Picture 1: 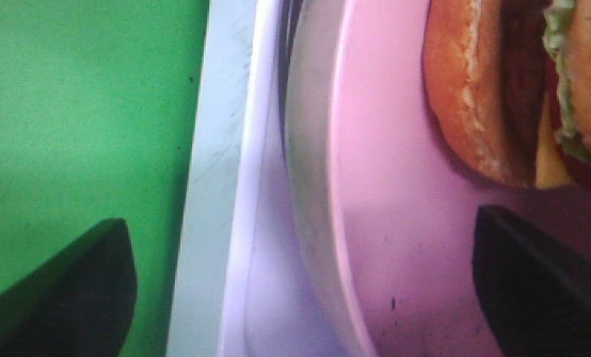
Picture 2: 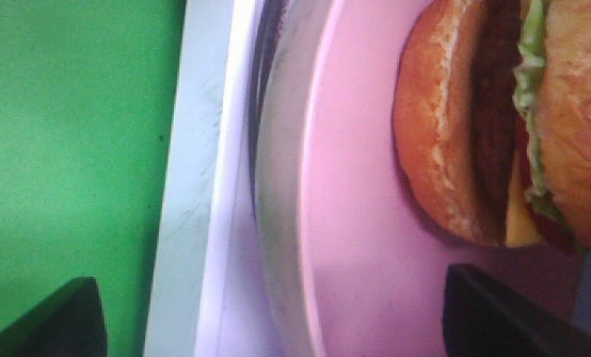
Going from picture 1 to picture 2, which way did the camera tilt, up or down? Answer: up
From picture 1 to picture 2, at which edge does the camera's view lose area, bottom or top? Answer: bottom
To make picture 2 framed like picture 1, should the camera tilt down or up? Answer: down
